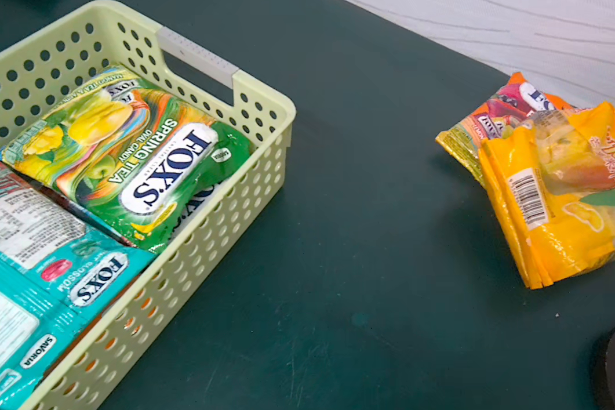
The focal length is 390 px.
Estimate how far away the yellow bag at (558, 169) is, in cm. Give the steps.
Real size ~ 14.7 cm
Opposite edges: (531, 116), (606, 262)
Size in pixels = sqrt((606 - 531)**2 + (262 - 116)**2) = 164 px
Distance = focal length * real size / size in pixels = 390 * 14.7 / 164 = 35.0 cm
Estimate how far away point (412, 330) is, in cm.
33.6
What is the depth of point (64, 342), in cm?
25.0
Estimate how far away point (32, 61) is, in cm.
31.3
